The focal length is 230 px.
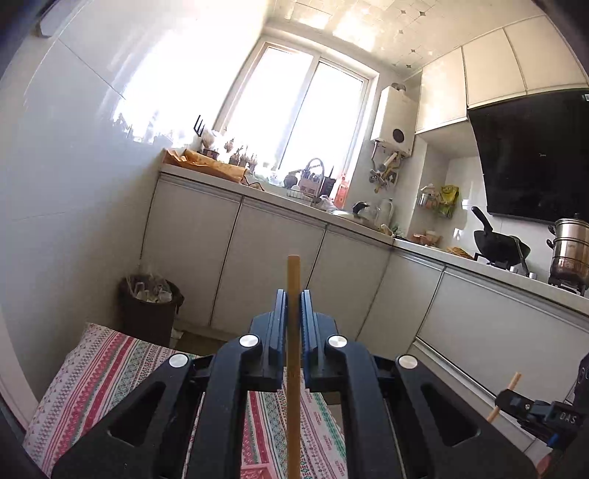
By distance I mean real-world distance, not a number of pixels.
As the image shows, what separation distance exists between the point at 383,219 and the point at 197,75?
4.763ft

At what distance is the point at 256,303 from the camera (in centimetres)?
101.5

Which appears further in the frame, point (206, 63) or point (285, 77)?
point (285, 77)

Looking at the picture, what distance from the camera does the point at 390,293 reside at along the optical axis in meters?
1.04

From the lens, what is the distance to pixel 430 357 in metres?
0.68

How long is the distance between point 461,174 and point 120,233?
1982mm

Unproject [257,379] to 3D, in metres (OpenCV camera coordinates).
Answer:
(-0.012, 0.046, 0.066)

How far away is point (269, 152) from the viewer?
61.62 inches

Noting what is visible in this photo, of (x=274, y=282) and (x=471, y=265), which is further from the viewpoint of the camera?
(x=274, y=282)

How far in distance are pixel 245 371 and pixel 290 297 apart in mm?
53

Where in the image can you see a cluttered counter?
[295, 195]

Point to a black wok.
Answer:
(500, 242)

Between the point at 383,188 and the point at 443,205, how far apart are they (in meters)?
0.48

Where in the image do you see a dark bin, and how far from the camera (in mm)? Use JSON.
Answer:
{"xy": [151, 310], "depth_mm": 660}

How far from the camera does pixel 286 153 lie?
1.59 meters

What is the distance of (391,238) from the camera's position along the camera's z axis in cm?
110.2

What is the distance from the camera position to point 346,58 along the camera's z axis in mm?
1443

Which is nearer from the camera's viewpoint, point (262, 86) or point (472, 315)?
point (472, 315)

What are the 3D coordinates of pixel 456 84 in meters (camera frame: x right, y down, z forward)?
(1.039, -1.004, 0.898)

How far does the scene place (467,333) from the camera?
567 millimetres
